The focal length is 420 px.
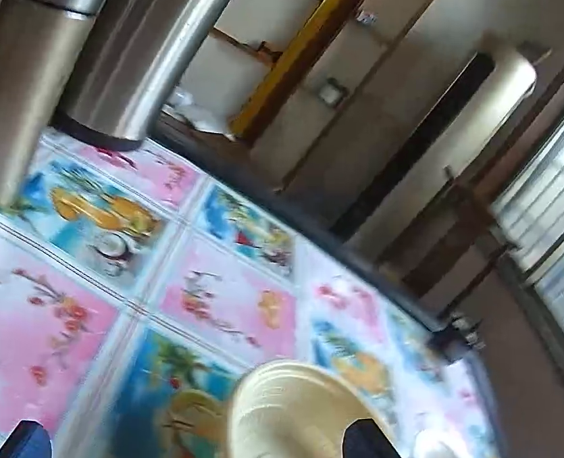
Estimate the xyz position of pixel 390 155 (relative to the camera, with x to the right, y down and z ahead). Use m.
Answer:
(0.569, -0.393, 2.097)

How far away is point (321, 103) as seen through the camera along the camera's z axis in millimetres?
2174

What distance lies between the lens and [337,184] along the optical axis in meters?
2.33

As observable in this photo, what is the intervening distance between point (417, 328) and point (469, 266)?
3.970 ft

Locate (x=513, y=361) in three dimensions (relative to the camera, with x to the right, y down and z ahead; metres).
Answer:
(0.840, 0.408, 1.255)

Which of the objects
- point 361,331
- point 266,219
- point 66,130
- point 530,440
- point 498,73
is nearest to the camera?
point 66,130

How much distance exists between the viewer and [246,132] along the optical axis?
226.3 cm

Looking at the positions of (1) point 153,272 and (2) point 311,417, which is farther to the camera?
(1) point 153,272

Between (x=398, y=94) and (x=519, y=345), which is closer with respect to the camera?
(x=519, y=345)

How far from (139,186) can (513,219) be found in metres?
2.14

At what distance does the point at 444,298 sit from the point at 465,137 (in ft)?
2.61

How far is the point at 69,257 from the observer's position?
0.26 metres

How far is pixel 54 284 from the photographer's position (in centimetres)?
23.5

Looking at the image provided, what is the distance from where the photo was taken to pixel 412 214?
6.630ft

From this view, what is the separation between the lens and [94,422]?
0.18 metres

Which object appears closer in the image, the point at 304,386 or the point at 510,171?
the point at 304,386

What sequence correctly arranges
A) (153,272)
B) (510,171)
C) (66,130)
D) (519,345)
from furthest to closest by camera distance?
(510,171) > (519,345) > (66,130) > (153,272)

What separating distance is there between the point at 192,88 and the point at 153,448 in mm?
2268

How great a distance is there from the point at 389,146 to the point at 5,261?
215.7cm

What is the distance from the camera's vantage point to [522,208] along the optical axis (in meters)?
1.99

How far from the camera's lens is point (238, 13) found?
2030 millimetres

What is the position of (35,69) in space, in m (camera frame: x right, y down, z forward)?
(-0.143, -0.107, 0.212)

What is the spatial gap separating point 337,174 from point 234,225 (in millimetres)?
1896
